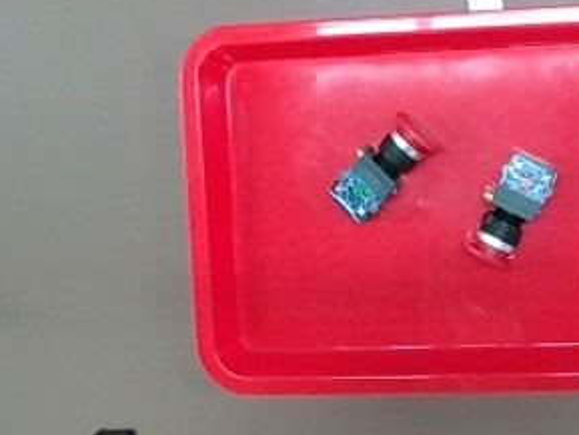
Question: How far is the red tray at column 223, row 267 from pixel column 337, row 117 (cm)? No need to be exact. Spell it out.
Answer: Fourteen centimetres.

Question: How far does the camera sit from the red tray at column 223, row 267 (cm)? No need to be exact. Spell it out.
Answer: Fifty-nine centimetres.

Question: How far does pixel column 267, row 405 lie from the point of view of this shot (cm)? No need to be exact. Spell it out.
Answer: Sixty-one centimetres.

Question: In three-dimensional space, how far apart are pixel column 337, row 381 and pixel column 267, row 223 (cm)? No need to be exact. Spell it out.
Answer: Thirteen centimetres.

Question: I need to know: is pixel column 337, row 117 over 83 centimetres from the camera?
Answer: No.

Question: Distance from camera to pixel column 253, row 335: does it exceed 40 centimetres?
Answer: Yes.

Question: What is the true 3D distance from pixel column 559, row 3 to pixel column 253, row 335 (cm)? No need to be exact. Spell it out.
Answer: Thirty-three centimetres.

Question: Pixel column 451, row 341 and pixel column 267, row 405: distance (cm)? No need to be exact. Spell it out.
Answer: Fifteen centimetres.

